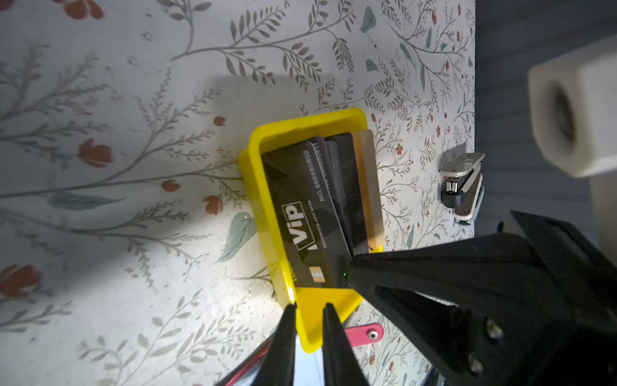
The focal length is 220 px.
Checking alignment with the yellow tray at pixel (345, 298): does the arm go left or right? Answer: Right.
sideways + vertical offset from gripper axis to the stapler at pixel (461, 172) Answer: Right 23 cm, down 3 cm.
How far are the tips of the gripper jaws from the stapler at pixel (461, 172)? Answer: 34 cm.
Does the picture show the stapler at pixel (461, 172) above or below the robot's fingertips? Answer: Above.
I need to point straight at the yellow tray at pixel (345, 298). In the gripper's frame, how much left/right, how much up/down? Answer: Right 3 cm, down 5 cm.
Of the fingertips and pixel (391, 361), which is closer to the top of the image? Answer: The fingertips.
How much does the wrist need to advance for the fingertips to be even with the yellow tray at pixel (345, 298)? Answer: 5 cm.
